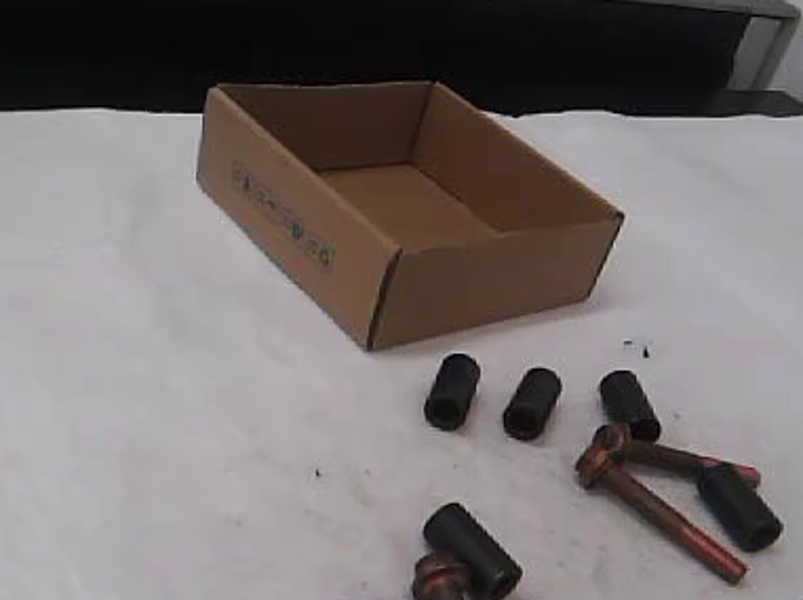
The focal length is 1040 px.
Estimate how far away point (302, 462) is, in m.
0.375
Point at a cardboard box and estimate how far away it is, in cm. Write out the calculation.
Location: (412, 215)
Opposite edges: (223, 85), (536, 310)
Apparent size = √((536 − 223)² + (310 − 85)²) = 385 px
Real size ≈ 18.6 cm
Distance = focal length × real size / apparent size = 1040 × 18.6 / 385 = 50.2 cm
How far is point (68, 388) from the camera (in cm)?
37.5
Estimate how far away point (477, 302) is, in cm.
46.7
